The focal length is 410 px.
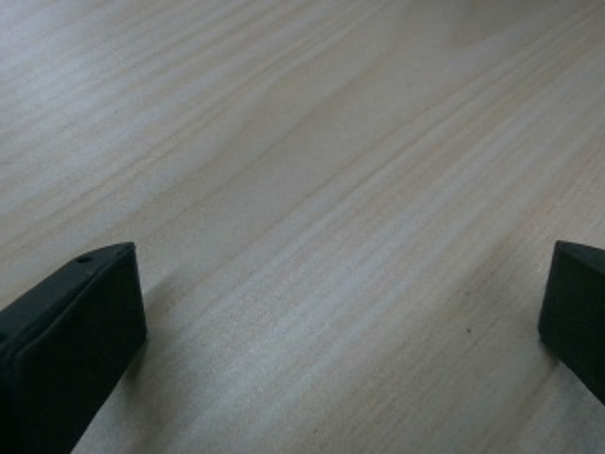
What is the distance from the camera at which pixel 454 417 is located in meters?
0.111

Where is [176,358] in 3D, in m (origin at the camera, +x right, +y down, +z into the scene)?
(-0.036, 0.038, 0.118)

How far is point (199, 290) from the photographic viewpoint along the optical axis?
0.417 ft

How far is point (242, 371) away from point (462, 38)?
0.163 m

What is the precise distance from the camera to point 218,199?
141 millimetres

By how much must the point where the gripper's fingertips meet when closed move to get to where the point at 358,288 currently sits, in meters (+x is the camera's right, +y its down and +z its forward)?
(0.006, 0.012, 0.014)

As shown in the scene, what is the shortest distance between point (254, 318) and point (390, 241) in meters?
0.050

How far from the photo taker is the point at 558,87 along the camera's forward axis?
16.5 centimetres

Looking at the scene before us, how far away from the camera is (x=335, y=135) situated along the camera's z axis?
0.504 feet

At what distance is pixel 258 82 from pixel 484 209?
100 millimetres

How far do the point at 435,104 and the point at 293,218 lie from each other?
0.246 ft

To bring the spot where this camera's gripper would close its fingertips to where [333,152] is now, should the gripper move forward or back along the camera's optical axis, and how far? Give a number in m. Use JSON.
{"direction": "forward", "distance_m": 0.037}

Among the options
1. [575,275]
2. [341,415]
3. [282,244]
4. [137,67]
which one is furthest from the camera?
[137,67]

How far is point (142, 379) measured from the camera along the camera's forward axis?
11.6cm

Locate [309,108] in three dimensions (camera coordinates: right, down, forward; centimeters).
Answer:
(0.3, -4.6, 16.0)

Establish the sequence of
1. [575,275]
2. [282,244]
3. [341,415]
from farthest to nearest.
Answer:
[282,244] > [341,415] > [575,275]

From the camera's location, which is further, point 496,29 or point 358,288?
point 496,29

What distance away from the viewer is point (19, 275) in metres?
0.129

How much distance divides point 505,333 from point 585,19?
0.158 meters

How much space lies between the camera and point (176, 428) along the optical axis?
110 mm

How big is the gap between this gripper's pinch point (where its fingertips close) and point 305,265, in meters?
0.021

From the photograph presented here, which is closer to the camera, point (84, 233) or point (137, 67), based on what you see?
point (84, 233)

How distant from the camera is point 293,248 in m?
0.133

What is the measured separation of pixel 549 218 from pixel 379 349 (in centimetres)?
7.6

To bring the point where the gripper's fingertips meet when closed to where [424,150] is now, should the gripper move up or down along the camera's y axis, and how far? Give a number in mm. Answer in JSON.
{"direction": "up", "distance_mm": 36}

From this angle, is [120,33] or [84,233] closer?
[84,233]

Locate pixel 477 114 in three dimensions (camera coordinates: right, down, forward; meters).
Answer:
(0.068, -0.044, 0.159)
